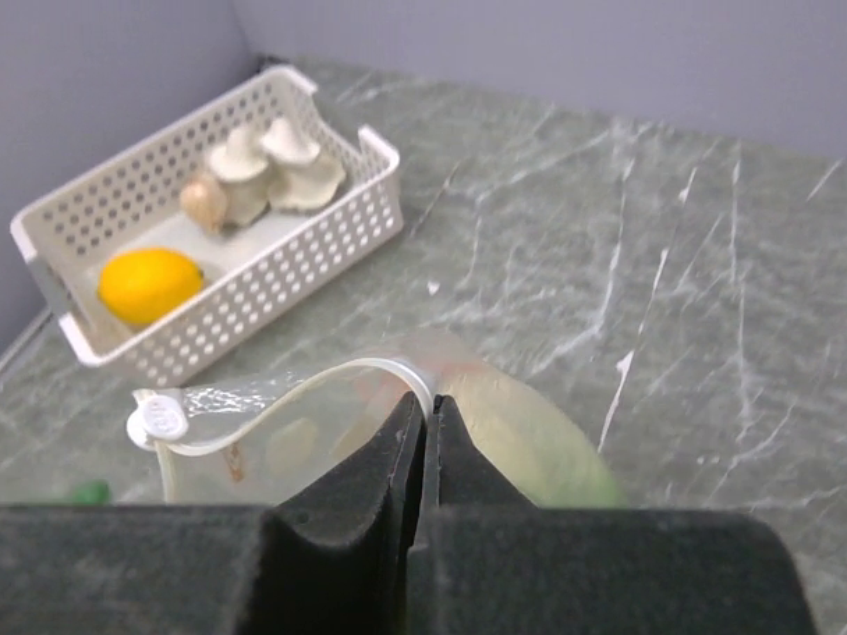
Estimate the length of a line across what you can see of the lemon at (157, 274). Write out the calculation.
Real size: about 7.6 cm
Edges: (108, 306), (185, 257)
Size in the image = sqrt((185 - 108)^2 + (306 - 257)^2) = 91 px
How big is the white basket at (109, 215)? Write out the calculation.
Real size: about 29.8 cm
Edges: (58, 321), (381, 136)
Size in the image = sqrt((381 - 58)^2 + (321 - 136)^2) = 372 px
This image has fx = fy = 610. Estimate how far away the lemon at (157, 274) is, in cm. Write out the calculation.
Depth = focal length * real size / size in the image = 610 * 7.6 / 91 = 50.9 cm
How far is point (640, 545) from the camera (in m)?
0.032
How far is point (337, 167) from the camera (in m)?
0.602
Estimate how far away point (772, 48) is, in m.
0.518
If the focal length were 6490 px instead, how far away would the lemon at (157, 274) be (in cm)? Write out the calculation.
Depth = focal length * real size / size in the image = 6490 * 7.6 / 91 = 542.0 cm
